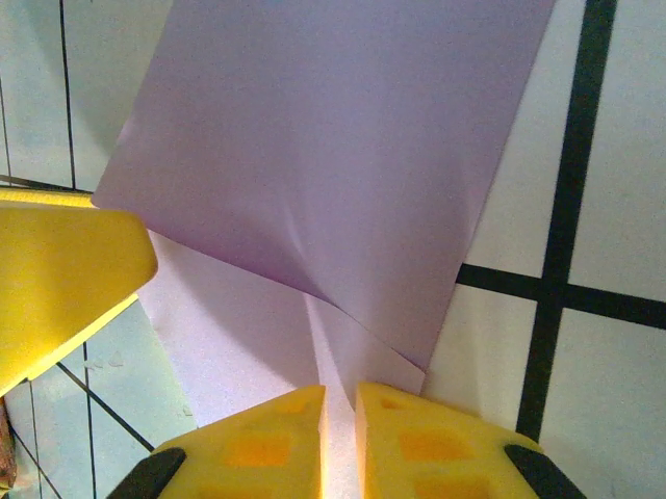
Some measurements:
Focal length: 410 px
How far off is pixel (489, 34) from whoever took this picture (centimetres)? Use a full sentence.
In this image, the depth of pixel (489, 34) is roughly 6.8 cm.
Work out how far the sheet at (343, 146) is from pixel (430, 44). (in centimetres) Use a full sentence.
The distance separating the sheet at (343, 146) and pixel (430, 44) is roughly 2.6 cm.
what depth is the sheet at (343, 146) at
(in centimetres) Use a full sentence.
The camera sees the sheet at (343, 146) at a depth of 8.9 cm.
Tell me the distance from the viewpoint to pixel (196, 288). (in centimetres) Use a full sentence.
As far as I can tell, pixel (196, 288) is 13.1 cm from the camera.
